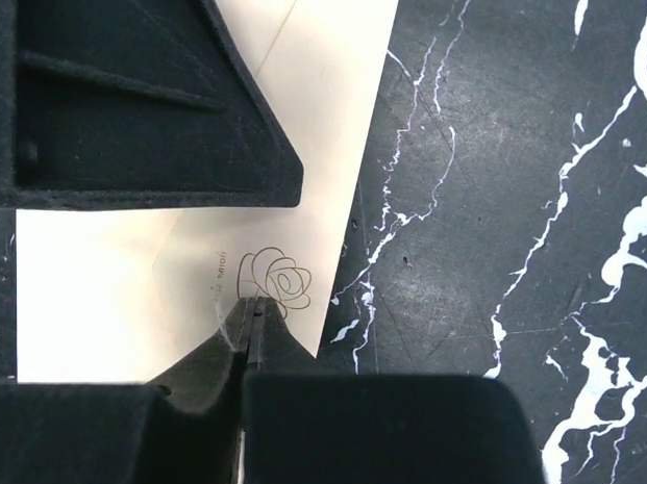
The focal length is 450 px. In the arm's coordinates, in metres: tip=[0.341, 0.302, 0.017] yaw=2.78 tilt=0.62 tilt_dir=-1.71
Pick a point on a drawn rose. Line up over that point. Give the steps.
Drawn rose: pixel (272, 278)
Where the gripper would land: (256, 302)
Error right in the picture ≈ 0.006 m
Error up in the picture ≈ 0.009 m
Picture right, in the arm's axes = (cos(yaw), sin(yaw)) = (cos(2.78), sin(2.78)) = (-0.935, 0.354)
Picture up, in the arm's axes = (-sin(yaw), cos(yaw)) = (-0.354, -0.935)
Move = error right × picture right + error up × picture up = 0.006 × (-0.935, 0.354) + 0.009 × (-0.354, -0.935) = (-0.009, -0.006) m
Target = tip + move = (0.341, 0.302) + (-0.009, -0.006) = (0.332, 0.296) m
Distance to move = √((-0.009)² + (-0.006)²) = 0.011 m
Lined up before moving (within 0.02 m)? 0.011 < 0.02, so yes
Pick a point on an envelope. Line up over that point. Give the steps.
Envelope: pixel (134, 276)
Where the gripper would land: (256, 302)
Error right in the picture ≈ -0.041 m
Error up in the picture ≈ 0.008 m
Picture right, in the arm's axes = (cos(yaw), sin(yaw)) = (cos(2.78), sin(2.78)) = (-0.935, 0.354)
Picture up, in the arm's axes = (-sin(yaw), cos(yaw)) = (-0.354, -0.935)
Move = error right × picture right + error up × picture up = -0.041 × (-0.935, 0.354) + 0.008 × (-0.354, -0.935) = (0.036, -0.022) m
Target = tip + move = (0.341, 0.302) + (0.036, -0.022) = (0.377, 0.280) m
Distance to move = √(0.036² + (-0.022)²) = 0.042 m
Lined up before moving (within 0.02 m)? 0.042 ≥ 0.02, so no
